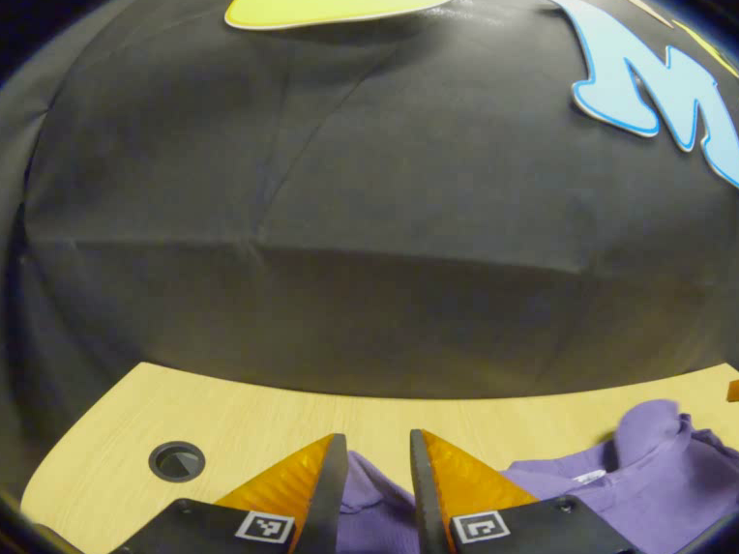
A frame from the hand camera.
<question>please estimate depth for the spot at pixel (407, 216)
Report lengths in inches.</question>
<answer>10.0 inches</answer>
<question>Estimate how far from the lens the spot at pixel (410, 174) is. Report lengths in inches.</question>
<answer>9.4 inches</answer>
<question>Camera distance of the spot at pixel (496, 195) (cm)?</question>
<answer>24.3 centimetres</answer>
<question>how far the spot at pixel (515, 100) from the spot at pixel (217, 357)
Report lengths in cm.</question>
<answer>44.0 centimetres</answer>
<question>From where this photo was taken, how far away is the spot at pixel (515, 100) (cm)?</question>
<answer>20.4 centimetres</answer>
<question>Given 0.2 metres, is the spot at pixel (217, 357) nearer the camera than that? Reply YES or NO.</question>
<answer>NO</answer>
